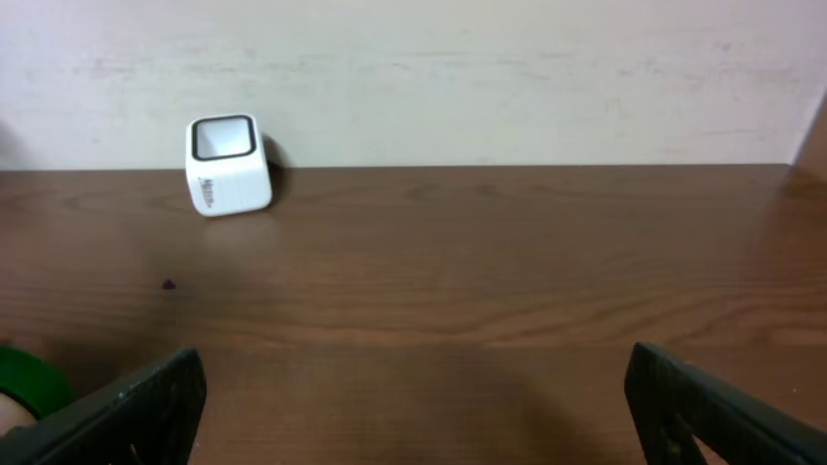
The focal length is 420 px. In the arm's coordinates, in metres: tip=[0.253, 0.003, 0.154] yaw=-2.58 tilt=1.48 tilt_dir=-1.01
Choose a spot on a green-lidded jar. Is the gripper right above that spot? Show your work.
Green-lidded jar: pixel (32, 381)
Where the gripper would land: below the picture
Offset right in the picture: about -0.218 m
Offset up in the picture: about 0.097 m
Picture right, in the arm's axes = (cos(yaw), sin(yaw)) = (cos(-2.58), sin(-2.58)) = (-0.846, -0.533)
Picture up, in the arm's axes = (-sin(yaw), cos(yaw)) = (0.533, -0.846)
Move = offset right * picture right + offset up * picture up = -0.218 * (-0.846, -0.533) + 0.097 * (0.533, -0.846) = (0.236, 0.034) m
New position = tip + move = (0.253, 0.003) + (0.236, 0.034) = (0.489, 0.037) m
Distance to move = sqrt(0.236^2 + 0.034^2) = 0.238 m
Lined up (within 0.02 m)? 0.238 >= 0.02, so no
